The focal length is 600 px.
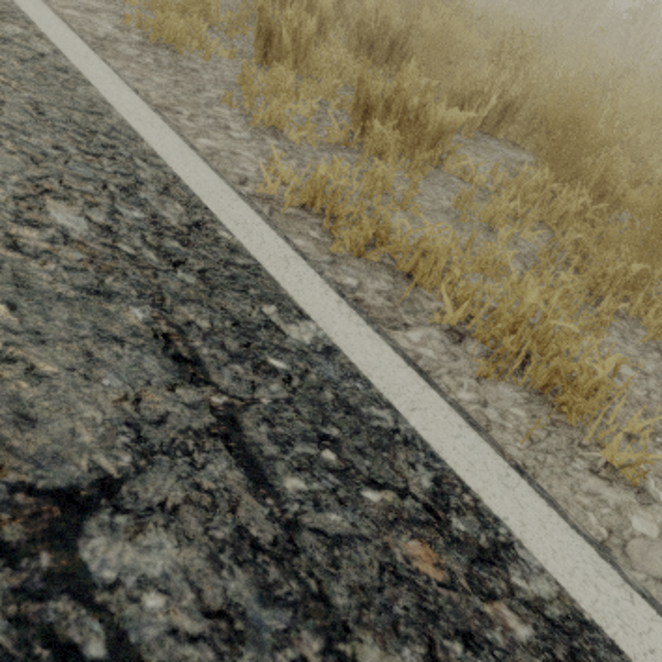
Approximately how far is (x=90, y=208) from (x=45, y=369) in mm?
619

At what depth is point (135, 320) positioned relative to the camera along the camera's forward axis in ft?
3.74

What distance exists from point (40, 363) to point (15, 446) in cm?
19

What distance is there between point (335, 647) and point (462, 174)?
307 centimetres

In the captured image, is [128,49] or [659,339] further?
[128,49]

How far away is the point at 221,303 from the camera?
4.30ft

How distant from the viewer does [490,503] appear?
1.08 metres

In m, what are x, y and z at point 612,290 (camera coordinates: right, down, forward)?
(1.17, -0.15, 2.55)

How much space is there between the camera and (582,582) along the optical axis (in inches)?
39.0

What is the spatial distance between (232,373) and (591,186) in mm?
3031

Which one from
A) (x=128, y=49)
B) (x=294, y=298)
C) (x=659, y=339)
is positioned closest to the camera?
(x=294, y=298)

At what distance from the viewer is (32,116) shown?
5.80 ft

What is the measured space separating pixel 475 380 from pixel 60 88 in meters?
1.60

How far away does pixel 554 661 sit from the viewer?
821mm

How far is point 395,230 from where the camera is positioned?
232 cm

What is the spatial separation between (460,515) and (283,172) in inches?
66.0

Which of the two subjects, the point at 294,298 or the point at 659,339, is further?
the point at 659,339

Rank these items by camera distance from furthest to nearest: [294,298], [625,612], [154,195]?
[154,195] → [294,298] → [625,612]

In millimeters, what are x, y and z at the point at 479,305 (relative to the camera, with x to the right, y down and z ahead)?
(533, -77, 2183)

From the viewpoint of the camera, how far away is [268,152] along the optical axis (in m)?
2.70

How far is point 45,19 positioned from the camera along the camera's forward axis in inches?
105

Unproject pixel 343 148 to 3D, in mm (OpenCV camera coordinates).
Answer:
(61, -891, 3183)
